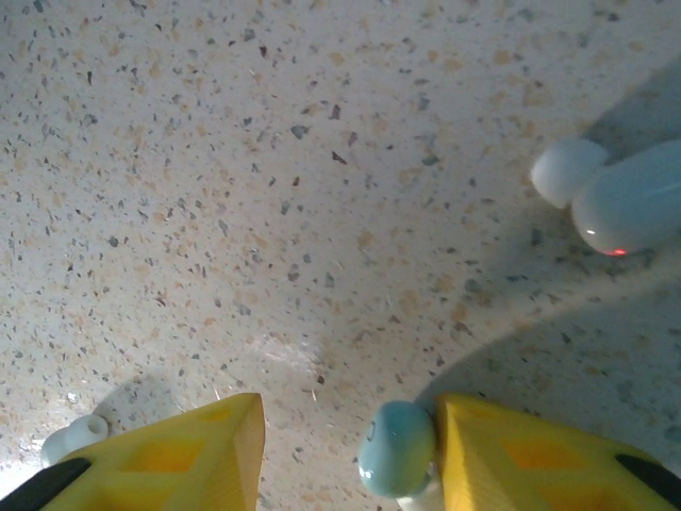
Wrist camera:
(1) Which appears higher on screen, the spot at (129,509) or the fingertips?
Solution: In the image, the fingertips appear higher than the spot at (129,509).
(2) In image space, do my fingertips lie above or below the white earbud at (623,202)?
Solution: The fingertips appear below the white earbud at (623,202) in the 2D image.
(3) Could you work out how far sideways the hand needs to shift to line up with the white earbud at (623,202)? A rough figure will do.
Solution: The side-to-side move that centers the gripper on the white earbud at (623,202) is 0.04 metres right.
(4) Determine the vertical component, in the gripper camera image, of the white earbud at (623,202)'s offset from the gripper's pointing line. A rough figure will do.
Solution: Viewed through the wrist-mounted camera, the white earbud at (623,202) is displaced vertically from the gripper's boresight by 0.05 metres up.
